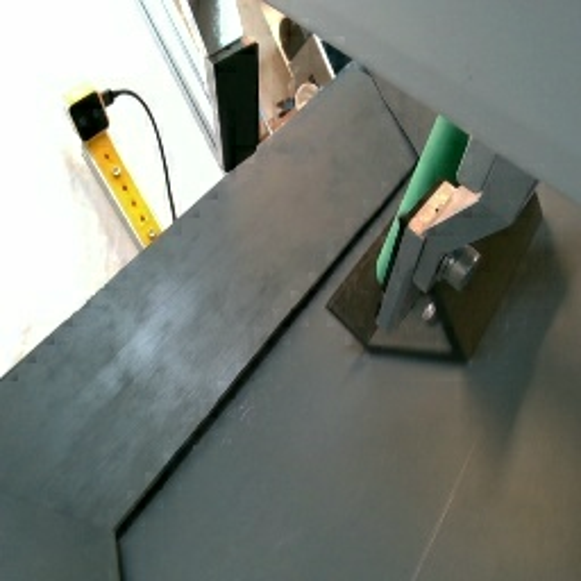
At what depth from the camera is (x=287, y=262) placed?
0.438 m

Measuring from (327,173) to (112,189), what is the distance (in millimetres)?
309

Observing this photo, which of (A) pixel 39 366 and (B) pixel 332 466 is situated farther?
(A) pixel 39 366

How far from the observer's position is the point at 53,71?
50.7cm

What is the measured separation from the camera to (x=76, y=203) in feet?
1.679

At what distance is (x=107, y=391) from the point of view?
14.59 inches

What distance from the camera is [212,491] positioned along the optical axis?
27.5 centimetres

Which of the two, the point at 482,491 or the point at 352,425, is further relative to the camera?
the point at 352,425

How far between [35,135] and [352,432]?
52.9cm

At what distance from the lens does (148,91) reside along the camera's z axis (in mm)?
562

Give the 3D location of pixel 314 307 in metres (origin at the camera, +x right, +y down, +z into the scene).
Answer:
(0.034, 0.012, 0.399)

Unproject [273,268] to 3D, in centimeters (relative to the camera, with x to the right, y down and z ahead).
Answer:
(-1.3, -2.2, 43.4)

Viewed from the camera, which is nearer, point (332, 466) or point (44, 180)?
point (332, 466)

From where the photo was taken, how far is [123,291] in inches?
16.95

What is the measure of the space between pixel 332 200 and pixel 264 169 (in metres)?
0.111

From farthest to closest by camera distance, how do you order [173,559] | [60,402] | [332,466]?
[60,402]
[173,559]
[332,466]

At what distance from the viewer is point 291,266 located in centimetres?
43.5

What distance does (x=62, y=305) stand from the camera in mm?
487

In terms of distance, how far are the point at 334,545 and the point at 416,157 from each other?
1.504 feet

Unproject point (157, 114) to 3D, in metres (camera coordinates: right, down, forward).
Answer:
(-0.202, -0.215, 0.568)

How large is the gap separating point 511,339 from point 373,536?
0.358ft

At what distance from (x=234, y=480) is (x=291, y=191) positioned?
12.53 inches

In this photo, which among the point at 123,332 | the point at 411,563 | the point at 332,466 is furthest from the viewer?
the point at 123,332
